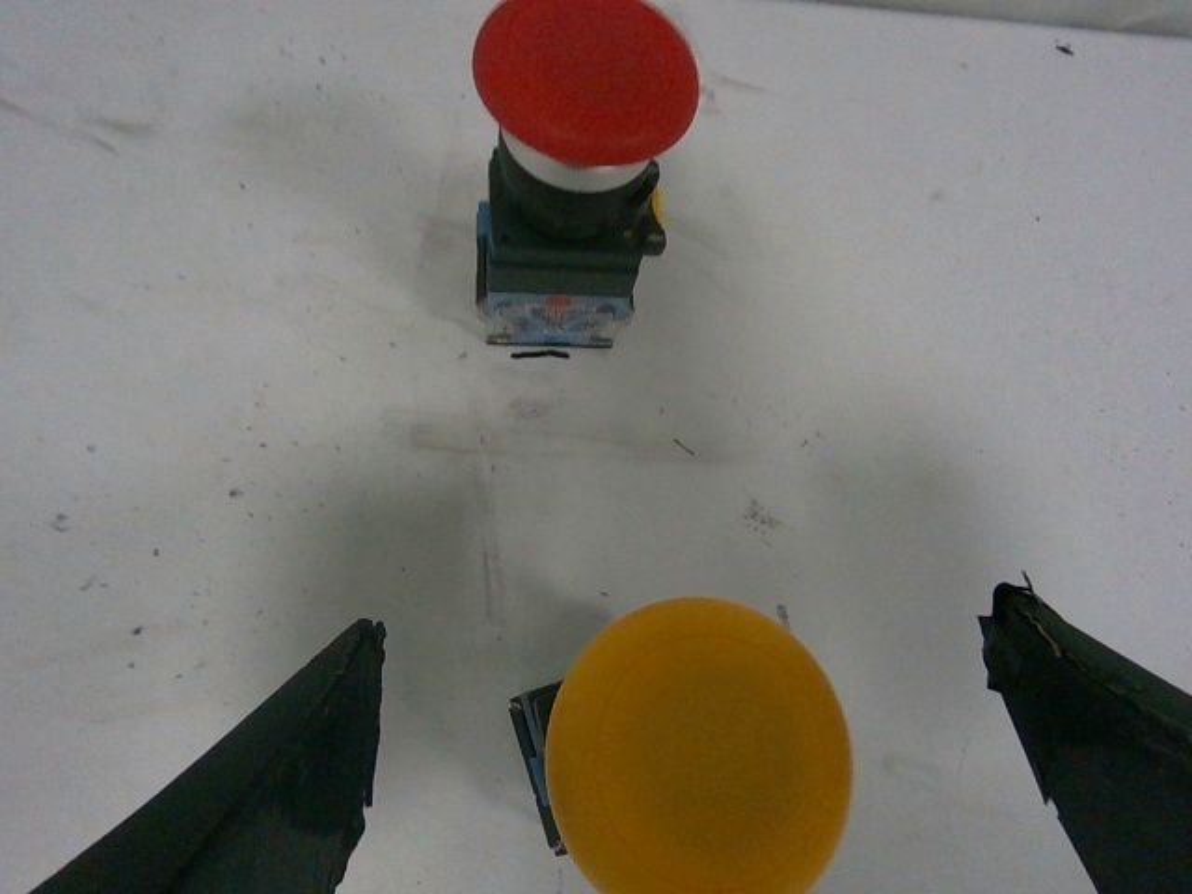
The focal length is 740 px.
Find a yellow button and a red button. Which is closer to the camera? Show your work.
Yellow button: pixel (703, 747), depth ≈ 8.6 cm
Red button: pixel (582, 79), depth ≈ 12.1 cm
Depths: 8.6 < 12.1
Closer to the camera: yellow button
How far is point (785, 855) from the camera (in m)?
0.083
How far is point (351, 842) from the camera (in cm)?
8.9
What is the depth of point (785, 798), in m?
0.085
